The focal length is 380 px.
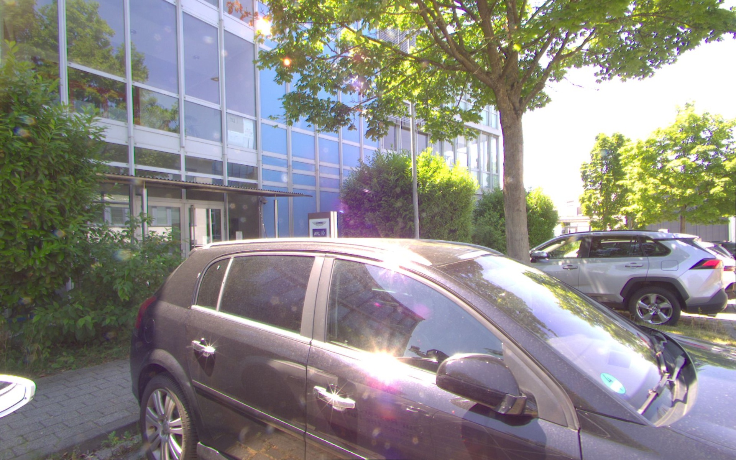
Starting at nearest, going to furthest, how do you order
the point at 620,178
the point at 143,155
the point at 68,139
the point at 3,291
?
1. the point at 3,291
2. the point at 68,139
3. the point at 143,155
4. the point at 620,178

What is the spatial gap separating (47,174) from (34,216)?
503mm

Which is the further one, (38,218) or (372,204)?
(372,204)

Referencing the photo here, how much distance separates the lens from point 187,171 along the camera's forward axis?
9.62m

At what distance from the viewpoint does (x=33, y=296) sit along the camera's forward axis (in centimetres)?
428

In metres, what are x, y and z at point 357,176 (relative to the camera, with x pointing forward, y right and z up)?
(12.14, -0.37, 1.86)

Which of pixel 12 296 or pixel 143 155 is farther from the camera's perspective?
pixel 143 155

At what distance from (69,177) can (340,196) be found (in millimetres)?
10169

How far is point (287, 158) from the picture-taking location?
12.4 meters

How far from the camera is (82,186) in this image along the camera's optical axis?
4707mm

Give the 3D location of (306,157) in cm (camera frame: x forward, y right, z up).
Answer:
(1305, -214, 265)

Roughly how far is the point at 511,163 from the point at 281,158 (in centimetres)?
863

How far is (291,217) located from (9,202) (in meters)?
8.75

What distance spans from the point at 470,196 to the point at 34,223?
10.8 meters

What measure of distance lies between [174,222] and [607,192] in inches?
1008

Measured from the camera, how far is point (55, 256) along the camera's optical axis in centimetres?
422

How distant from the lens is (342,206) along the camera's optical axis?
14.3m

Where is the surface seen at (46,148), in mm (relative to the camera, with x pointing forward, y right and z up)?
(4171, -3565, 943)

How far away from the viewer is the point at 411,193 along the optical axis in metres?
10.8

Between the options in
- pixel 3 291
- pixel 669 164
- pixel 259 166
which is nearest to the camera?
pixel 3 291

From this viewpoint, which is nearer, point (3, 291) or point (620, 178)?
point (3, 291)

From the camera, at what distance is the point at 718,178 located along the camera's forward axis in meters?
20.9

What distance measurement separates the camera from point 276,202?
12.1 metres
